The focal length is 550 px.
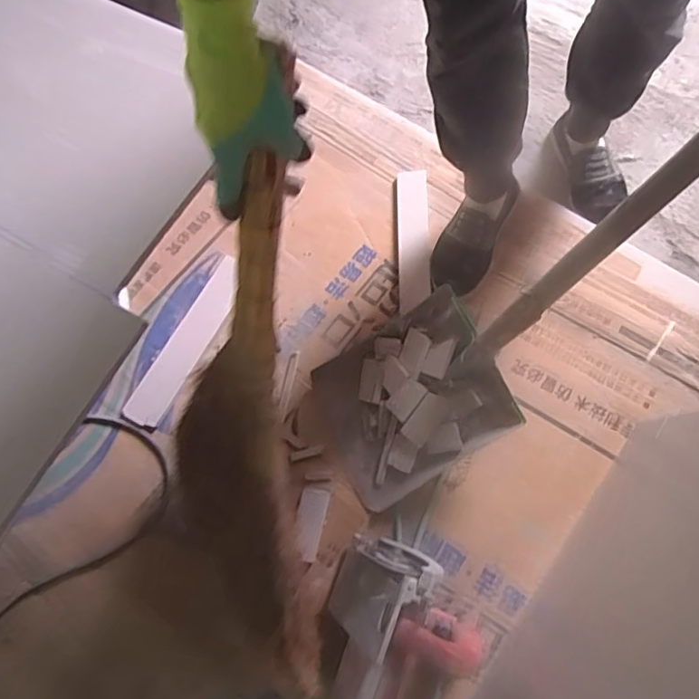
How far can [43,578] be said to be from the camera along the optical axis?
879 mm

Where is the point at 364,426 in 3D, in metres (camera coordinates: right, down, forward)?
(0.028, 0.109, 0.827)

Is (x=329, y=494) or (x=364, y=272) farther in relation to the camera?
(x=364, y=272)

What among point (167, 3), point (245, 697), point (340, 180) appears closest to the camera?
point (245, 697)

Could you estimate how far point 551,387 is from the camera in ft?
2.634

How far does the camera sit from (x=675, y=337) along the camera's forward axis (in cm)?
77.6

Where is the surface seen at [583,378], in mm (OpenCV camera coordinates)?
(355, 43, 793)

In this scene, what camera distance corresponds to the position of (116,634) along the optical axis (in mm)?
837

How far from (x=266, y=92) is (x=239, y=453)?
1.377ft

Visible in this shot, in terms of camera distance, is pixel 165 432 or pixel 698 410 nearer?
pixel 698 410

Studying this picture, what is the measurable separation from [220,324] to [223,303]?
3.5 cm

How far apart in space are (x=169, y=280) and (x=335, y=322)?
29.3cm

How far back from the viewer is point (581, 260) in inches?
22.66

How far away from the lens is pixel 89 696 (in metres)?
0.813

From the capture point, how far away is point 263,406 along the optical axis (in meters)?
0.642

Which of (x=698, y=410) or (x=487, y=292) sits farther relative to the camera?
(x=487, y=292)

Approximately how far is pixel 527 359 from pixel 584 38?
46.0 centimetres

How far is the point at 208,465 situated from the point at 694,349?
707 millimetres

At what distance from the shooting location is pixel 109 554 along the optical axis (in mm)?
882

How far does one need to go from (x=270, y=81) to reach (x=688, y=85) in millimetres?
886

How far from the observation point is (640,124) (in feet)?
2.960

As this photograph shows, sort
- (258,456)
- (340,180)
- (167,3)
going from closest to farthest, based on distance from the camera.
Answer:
(258,456) < (340,180) < (167,3)

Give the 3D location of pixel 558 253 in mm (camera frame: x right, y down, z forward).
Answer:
(338, -157, 838)
